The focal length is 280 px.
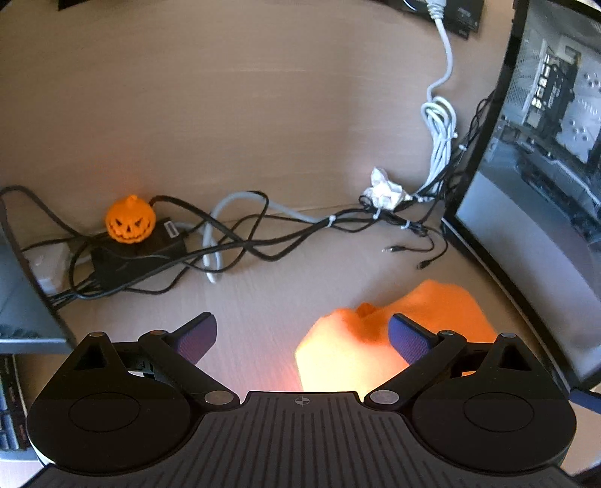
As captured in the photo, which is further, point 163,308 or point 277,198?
point 277,198

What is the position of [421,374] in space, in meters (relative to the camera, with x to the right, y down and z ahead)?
(0.032, 0.034, 0.066)

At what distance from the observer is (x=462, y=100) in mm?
328

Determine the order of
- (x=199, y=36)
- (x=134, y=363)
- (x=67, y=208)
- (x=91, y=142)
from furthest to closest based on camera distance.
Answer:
(x=67, y=208)
(x=91, y=142)
(x=199, y=36)
(x=134, y=363)

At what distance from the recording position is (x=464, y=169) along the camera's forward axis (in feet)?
1.097

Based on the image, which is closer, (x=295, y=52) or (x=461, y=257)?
(x=295, y=52)

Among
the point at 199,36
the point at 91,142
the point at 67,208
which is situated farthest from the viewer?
the point at 67,208

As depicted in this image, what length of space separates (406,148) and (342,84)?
0.482ft

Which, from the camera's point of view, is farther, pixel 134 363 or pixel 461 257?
pixel 461 257

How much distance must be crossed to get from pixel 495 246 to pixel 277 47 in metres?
0.355

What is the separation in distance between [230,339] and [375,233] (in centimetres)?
23.5

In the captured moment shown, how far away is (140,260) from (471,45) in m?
0.499

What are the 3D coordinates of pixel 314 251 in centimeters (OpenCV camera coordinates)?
(1.5, 0.2, 33.6)

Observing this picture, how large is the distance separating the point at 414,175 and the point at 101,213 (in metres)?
0.440

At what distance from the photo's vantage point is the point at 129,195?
0.813 feet

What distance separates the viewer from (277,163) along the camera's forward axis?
321mm

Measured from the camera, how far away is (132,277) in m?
0.237

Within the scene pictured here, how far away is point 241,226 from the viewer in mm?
346

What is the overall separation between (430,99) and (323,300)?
28.7 centimetres

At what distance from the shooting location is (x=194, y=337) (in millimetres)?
103

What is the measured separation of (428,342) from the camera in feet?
0.296

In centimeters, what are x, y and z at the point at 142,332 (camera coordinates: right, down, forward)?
(-15.4, 7.9, 23.3)

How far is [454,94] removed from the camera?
0.318m
